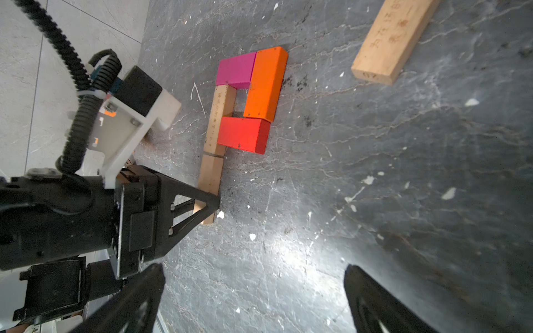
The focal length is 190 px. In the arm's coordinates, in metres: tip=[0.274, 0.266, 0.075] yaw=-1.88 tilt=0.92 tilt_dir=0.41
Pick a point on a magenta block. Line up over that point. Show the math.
Magenta block: at (236, 67)
Spot straight below the gripper: (314, 249)
Offset right in the image ≈ -0.072 m
Offset up in the image ≈ 0.169 m
Image right, in the arm's axes = (cos(yaw), sin(yaw)) = (cos(-1.88), sin(-1.88)) = (-0.304, -0.953)
Image up, in the arm's axes = (-sin(yaw), cos(yaw)) = (0.953, -0.304)
Move = offset right × image right + offset up × image up = -0.072 × (-0.304, -0.953) + 0.169 × (0.953, -0.304) = (0.183, 0.017) m
Goal = tip + move = (0.274, 0.266) + (0.183, 0.017) = (0.457, 0.283) m
Length of the move = √(0.183² + 0.017²) = 0.184 m
Already lined up (within 0.02 m)? 0.184 ≥ 0.02, so no
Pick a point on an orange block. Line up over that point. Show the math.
Orange block: at (271, 58)
Spot straight below the gripper: (314, 249)
Offset right in the image ≈ -0.025 m
Offset up in the image ≈ 0.156 m
Image right, in the arm's axes = (cos(yaw), sin(yaw)) = (cos(-1.88), sin(-1.88)) = (-0.304, -0.953)
Image up, in the arm's axes = (-sin(yaw), cos(yaw)) = (0.953, -0.304)
Move = offset right × image right + offset up × image up = -0.025 × (-0.304, -0.953) + 0.156 × (0.953, -0.304) = (0.156, -0.024) m
Goal = tip + move = (0.274, 0.266) + (0.156, -0.024) = (0.430, 0.242) m
Length of the move = √(0.156² + (-0.024)²) = 0.158 m
Already lined up (within 0.02 m)? 0.158 ≥ 0.02, so no
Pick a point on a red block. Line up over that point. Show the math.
Red block: at (243, 133)
Spot straight below the gripper: (314, 249)
Offset right in the image ≈ -0.061 m
Offset up in the image ≈ 0.097 m
Image right, in the arm's axes = (cos(yaw), sin(yaw)) = (cos(-1.88), sin(-1.88)) = (-0.304, -0.953)
Image up, in the arm's axes = (-sin(yaw), cos(yaw)) = (0.953, -0.304)
Move = offset right × image right + offset up × image up = -0.061 × (-0.304, -0.953) + 0.097 × (0.953, -0.304) = (0.111, 0.029) m
Goal = tip + move = (0.274, 0.266) + (0.111, 0.029) = (0.385, 0.295) m
Length of the move = √(0.111² + 0.029²) = 0.115 m
Already lined up (within 0.02 m)? 0.115 ≥ 0.02, so no
